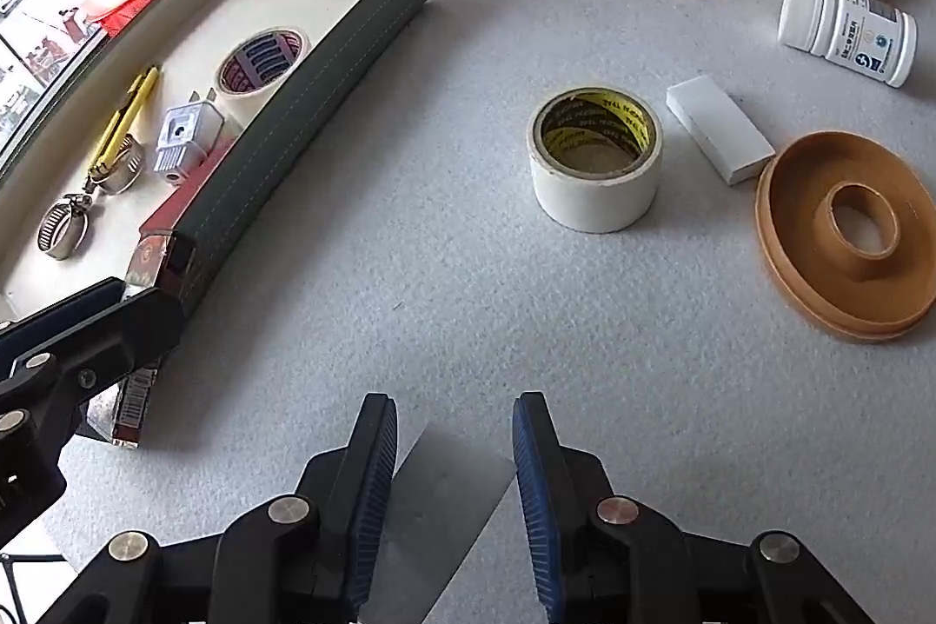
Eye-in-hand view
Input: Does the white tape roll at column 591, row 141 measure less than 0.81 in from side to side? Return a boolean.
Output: false
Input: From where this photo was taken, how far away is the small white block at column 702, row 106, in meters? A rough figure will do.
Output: Estimated at 0.19 m.
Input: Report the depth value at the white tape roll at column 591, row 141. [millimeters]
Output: Approximately 206 mm.
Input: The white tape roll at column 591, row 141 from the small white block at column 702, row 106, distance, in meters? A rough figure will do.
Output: My estimate is 0.05 m.
